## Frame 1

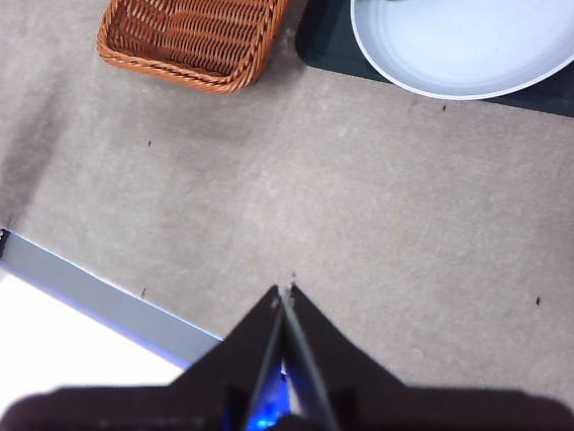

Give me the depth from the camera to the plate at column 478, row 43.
Around 376 mm.
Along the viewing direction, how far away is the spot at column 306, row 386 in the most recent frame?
About 94 mm.
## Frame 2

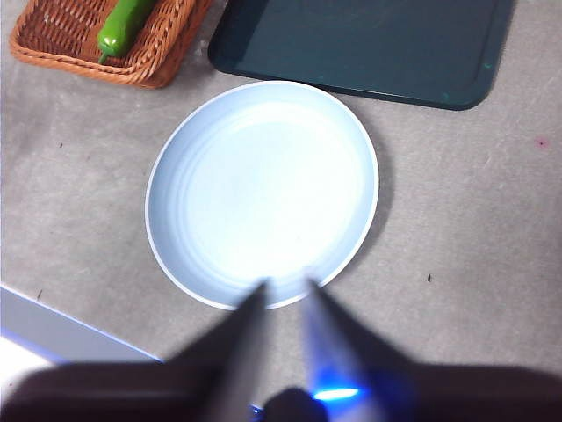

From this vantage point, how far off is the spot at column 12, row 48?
Roughly 384 mm from the viewpoint.
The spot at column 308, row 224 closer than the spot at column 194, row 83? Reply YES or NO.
YES
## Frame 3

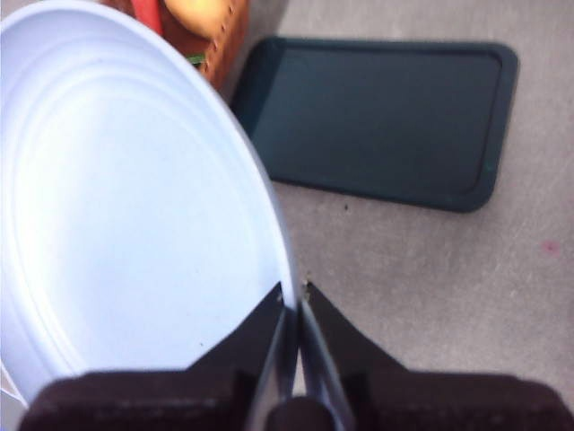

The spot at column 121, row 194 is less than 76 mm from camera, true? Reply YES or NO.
NO
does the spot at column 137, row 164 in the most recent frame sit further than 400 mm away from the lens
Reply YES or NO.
NO
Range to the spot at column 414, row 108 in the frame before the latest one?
Estimated at 338 mm.
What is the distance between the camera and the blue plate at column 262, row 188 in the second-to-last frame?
Its depth is about 351 mm.
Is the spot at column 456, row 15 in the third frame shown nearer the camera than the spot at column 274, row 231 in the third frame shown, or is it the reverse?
The spot at column 274, row 231 in the third frame shown is nearer the lens.
